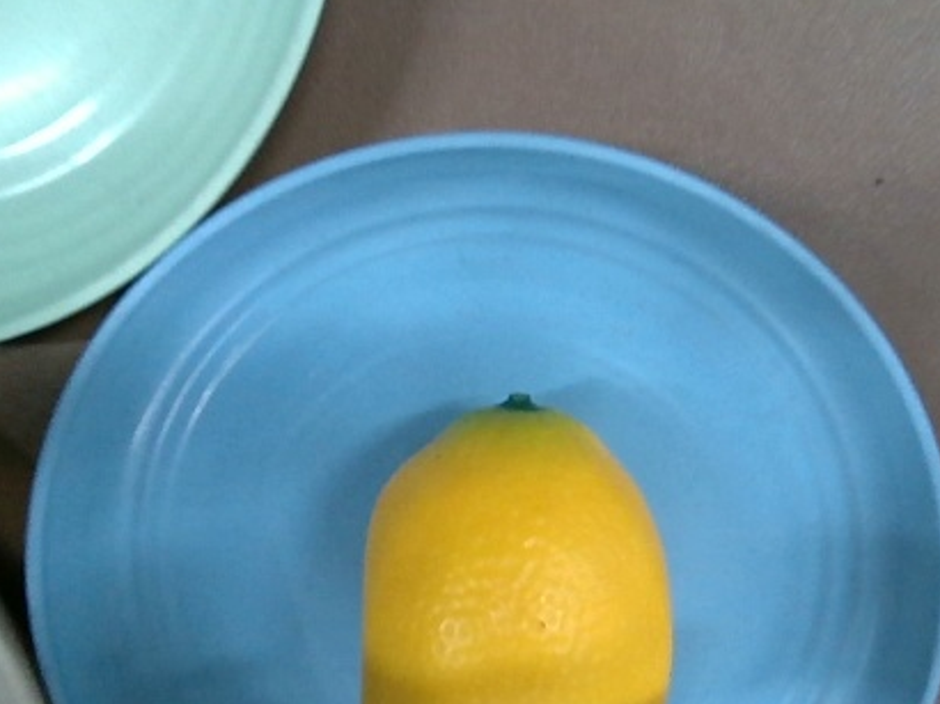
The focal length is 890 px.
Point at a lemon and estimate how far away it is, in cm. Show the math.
Location: (519, 620)
Edge pixels: (365, 621), (670, 621)
Apparent size = 670 - 365 = 305 px
Actual size ≈ 5.9 cm
Distance from the camera = focal length · actual size / apparent size = 890 · 5.9 / 305 = 17.2 cm
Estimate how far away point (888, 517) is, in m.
0.190
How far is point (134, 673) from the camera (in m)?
0.206
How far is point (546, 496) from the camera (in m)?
0.164
